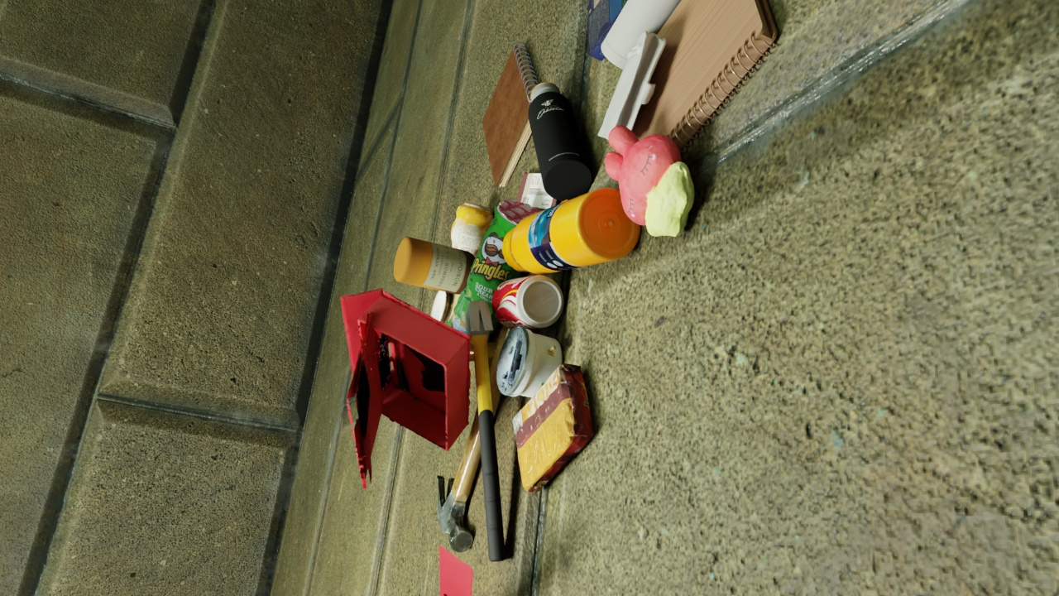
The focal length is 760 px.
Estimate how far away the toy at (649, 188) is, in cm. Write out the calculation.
Edges: (621, 125), (672, 236)
Actual size ≈ 11.7 cm
Size in the image = sqrt((672 - 621)^2 + (236 - 125)^2) = 122 px
Distance = focal length * actual size / size in the image = 760 * 11.7 / 122 = 72.9 cm
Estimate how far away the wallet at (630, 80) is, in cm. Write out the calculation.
Edges: (647, 32), (606, 138)
Actual size ≈ 12.1 cm
Size in the image = sqrt((647 - 606)^2 + (138 - 32)^2) = 114 px
Distance = focal length * actual size / size in the image = 760 * 12.1 / 114 = 80.7 cm
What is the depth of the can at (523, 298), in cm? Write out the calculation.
Edges: (491, 301), (564, 301)
Actual size ≈ 9.1 cm
Size in the image = 564 - 491 = 73 px
Distance = focal length * actual size / size in the image = 760 * 9.1 / 73 = 94.7 cm
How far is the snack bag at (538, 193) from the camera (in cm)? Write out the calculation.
Edges: (517, 200), (555, 200)
Actual size ≈ 5.3 cm
Size in the image = 555 - 517 = 38 px
Distance = focal length * actual size / size in the image = 760 * 5.3 / 38 = 106.0 cm
